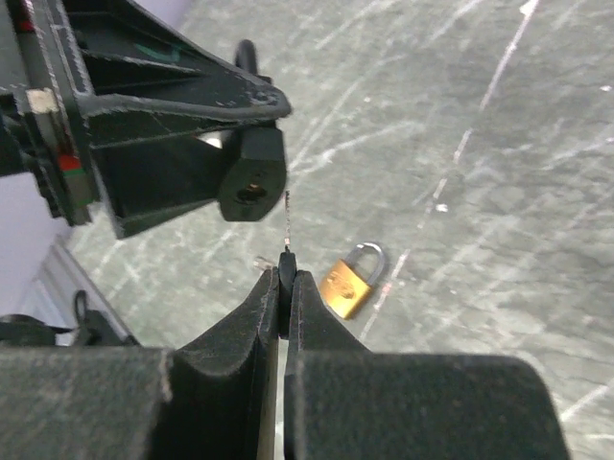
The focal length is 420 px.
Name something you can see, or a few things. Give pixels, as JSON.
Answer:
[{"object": "key", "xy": [286, 250]}]

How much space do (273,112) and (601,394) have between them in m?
0.22

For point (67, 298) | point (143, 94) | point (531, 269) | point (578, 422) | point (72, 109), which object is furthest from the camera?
point (67, 298)

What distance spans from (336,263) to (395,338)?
7.7 cm

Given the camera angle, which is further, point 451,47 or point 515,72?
point 451,47

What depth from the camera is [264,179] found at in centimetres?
17.7

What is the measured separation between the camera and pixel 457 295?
27.2cm

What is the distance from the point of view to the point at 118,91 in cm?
14.9

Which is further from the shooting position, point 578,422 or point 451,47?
point 451,47

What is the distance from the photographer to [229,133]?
17.5 cm

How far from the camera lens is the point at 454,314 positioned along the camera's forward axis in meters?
0.27

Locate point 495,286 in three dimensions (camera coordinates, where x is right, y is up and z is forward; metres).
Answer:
(0.118, -0.035, 0.260)

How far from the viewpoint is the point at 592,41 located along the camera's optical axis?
0.27m

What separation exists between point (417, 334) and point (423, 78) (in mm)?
204

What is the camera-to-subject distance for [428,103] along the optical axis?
1.077 ft

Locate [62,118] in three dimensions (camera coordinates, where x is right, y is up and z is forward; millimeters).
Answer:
(-75, 34, 127)

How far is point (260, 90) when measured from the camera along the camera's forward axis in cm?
17.4

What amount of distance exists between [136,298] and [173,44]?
378 millimetres
